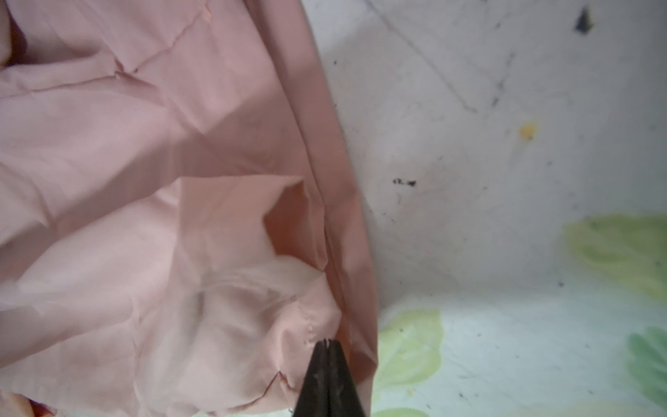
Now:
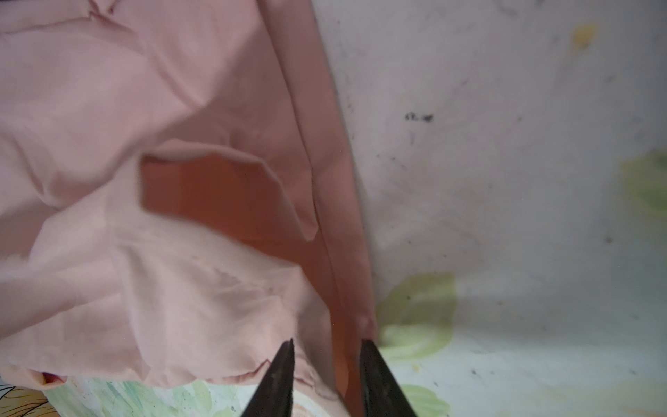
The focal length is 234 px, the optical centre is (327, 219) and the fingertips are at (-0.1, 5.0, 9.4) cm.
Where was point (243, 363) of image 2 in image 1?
[255, 387]
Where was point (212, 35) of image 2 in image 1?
[234, 94]
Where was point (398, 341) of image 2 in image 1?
[393, 369]
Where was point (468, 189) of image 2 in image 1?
[447, 240]
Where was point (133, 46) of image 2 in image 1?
[155, 100]
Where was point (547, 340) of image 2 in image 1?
[520, 366]
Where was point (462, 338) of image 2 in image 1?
[450, 365]
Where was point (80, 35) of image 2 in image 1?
[105, 92]
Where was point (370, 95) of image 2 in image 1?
[363, 162]
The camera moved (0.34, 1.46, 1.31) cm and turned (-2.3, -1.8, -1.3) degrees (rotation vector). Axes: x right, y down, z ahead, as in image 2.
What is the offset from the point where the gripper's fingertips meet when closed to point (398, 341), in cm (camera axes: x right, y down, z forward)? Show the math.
Same point in image 1: (393, 369)
Lens distortion: small, but non-square pixels can throw off triangulation
Depth by eye ≈ 10.7 cm
Right of the camera ≈ 3.2 cm
Down from the camera ≈ 5.2 cm
From the fingertips = (right, down, depth) − fingertips = (3.2, 5.2, 10.7) − (-0.1, 5.0, 9.4) = (3.3, 0.2, 1.3) cm
Is that point where the fingertips would close? maybe
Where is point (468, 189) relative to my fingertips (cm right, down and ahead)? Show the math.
Same point in image 1: (447, 240)
Lens distortion: small
Without the rotation = (447, 240) rotated by (2.3, 1.8, 1.3) degrees = (456, 234)
Shift in y = 234 − 189 = 45 px
Pixels from centre = 234 − 219 = 15 px
Depth = (focal length × move down − pixels from centre × move ahead) / shift = (234 × 1.46 − 15 × 1.31) / 45 = (341.64 − 19.65) / 45 = 321.99 / 45 = 7.2 cm
Right of the camera = (x − centre x) × depth / focal length = (468 − 327) × 7.2 / 234 = 4.3 cm
Down from the camera = (y − centre y) × depth / focal length = (189 − 219) × 7.2 / 234 = -0.9 cm
From the fingertips = (right, down, depth) − fingertips = (4.3, -0.9, 7.2) − (-0.1, 5.0, 9.4) = (4.4, -5.9, -2.2) cm
Is that point where the fingertips would close? no
